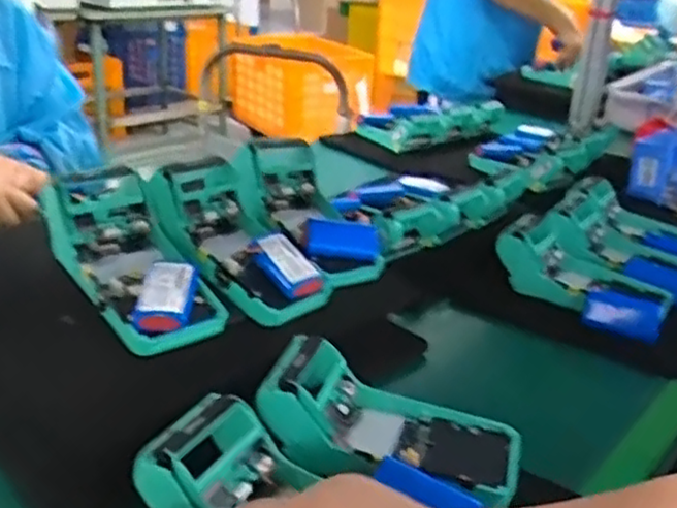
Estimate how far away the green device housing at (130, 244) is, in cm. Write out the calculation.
Endpoints: (70, 176), (183, 347)
Actual size: about 15.8 cm
Size in the image = sqrt((183 - 70)^2 + (347 - 176)^2) = 205 px
Focal length: about 720 px
Distance = focal length * actual size / size in the image = 720 * 15.8 / 205 = 55.5 cm
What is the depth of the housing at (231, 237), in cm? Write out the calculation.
Endpoints: (169, 164), (298, 319)
Actual size: about 17.2 cm
Size in the image = sqrt((298 - 169)^2 + (319 - 164)^2) = 202 px
Distance = focal length * actual size / size in the image = 720 * 17.2 / 202 = 61.3 cm
